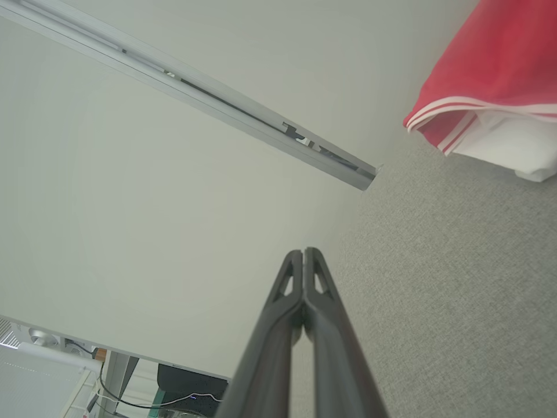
<question>If you measured straight from the point at (223, 102) to the point at (126, 15) with a ruler, what would you get? Tell me briefly.</question>
<answer>Around 24.2 cm.</answer>
<question>If you measured straight from the point at (114, 401) to the point at (458, 392) with a ruler, what would you get? Tell me briefly.</question>
<answer>Around 177.8 cm.</answer>
<question>If you measured straight from the point at (125, 196) to the point at (7, 64) with a ruler, what would you get? Tell me briefly.</question>
<answer>Around 36.5 cm.</answer>
